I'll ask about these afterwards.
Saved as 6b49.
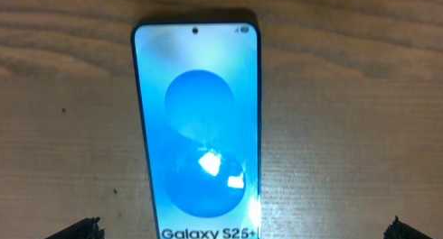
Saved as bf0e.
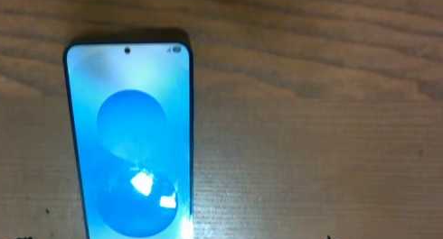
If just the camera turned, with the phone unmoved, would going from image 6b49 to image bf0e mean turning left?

No

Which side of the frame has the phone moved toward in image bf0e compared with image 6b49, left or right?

Left

